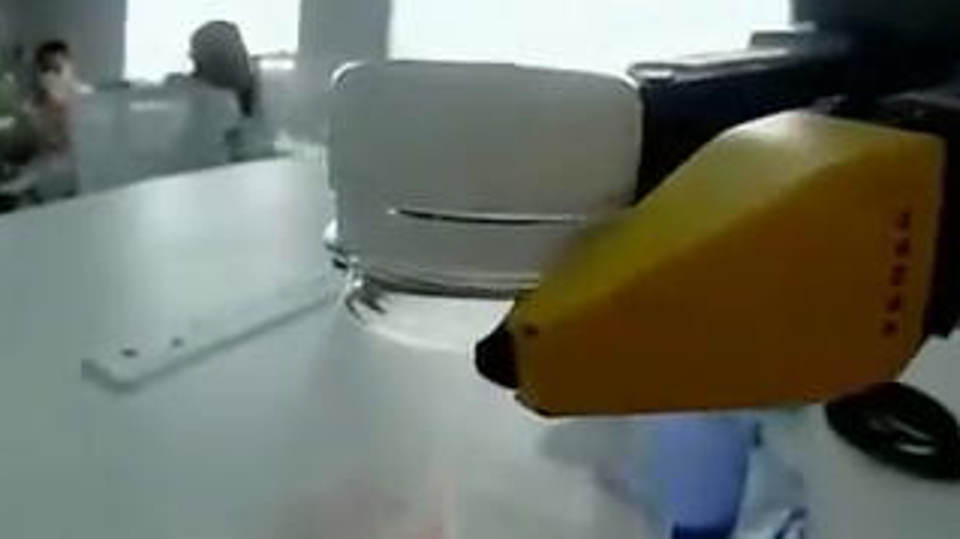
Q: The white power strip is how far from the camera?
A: The depth is 36.3cm.
